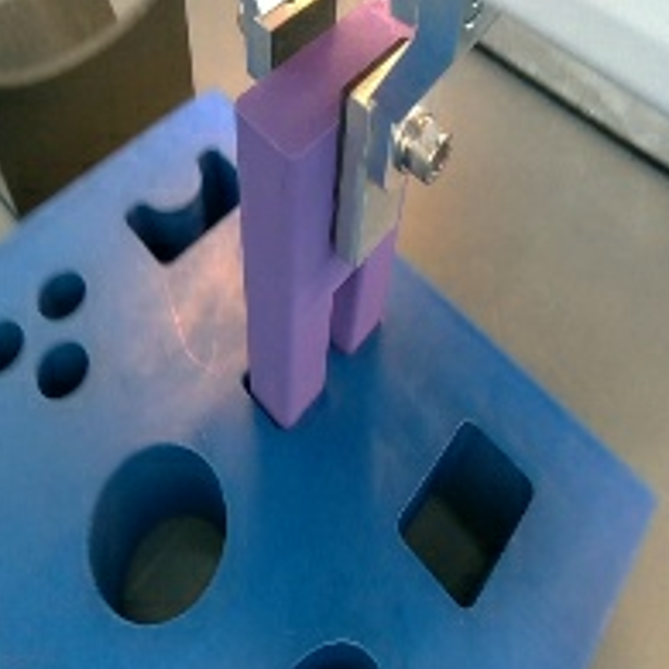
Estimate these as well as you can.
Estimate the camera's range to the point at (252, 468). [cm] Just the number.
17.6
How do the point at (519, 368) and the point at (22, 104) compare, which is closer to the camera?
point at (519, 368)
What's the distance to the point at (56, 516) from the camera position (cm)? Just the number.
16.3
How far would I have to move to get from the point at (56, 516) to the point at (588, 94) in a straight line (cm)? Just the number.
34.6
Guess how far the point at (588, 94) is from the lens. [cm] Just the number.
34.7
The point at (39, 602) nearer to the lens than the point at (125, 399)?
yes
What's the length of the vector from the point at (22, 104) to the point at (519, 368) (cm)? Just the number.
23.4
Straight-line distance, the point at (125, 399) to the point at (252, 468) (cm)? Just the number.
4.8
